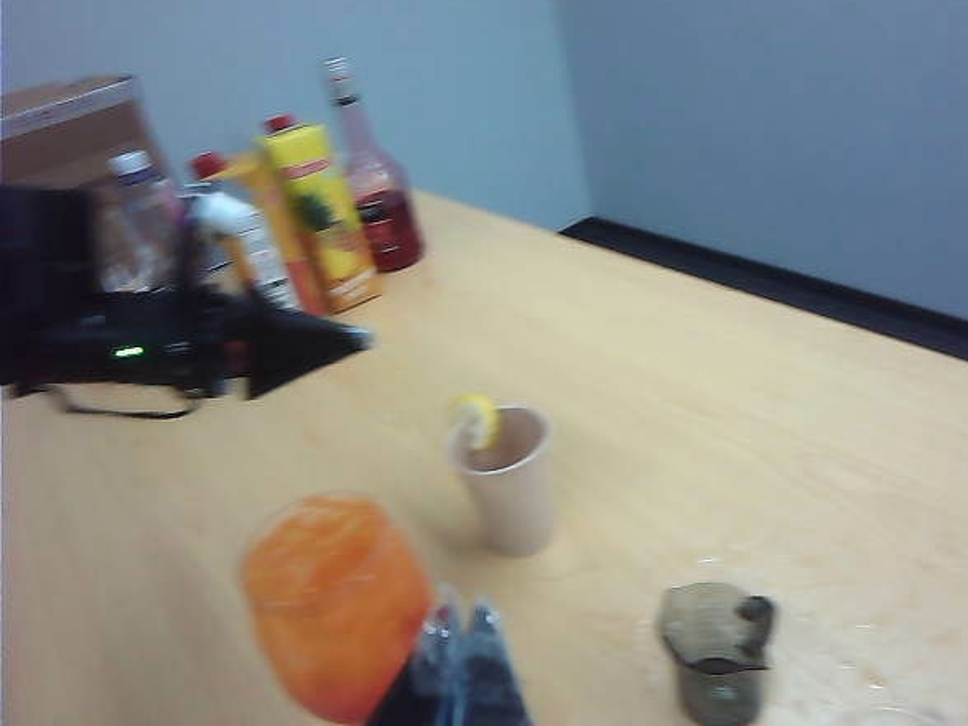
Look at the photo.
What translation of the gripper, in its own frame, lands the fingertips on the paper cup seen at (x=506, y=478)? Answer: Left: 0.7 in; down: 10.7 in; forward: 12.6 in
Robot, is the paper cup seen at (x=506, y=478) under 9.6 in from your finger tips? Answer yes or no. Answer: No
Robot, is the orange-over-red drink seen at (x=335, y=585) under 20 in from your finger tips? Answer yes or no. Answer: Yes
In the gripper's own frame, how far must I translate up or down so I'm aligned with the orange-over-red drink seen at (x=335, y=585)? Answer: Down: 6.6 in
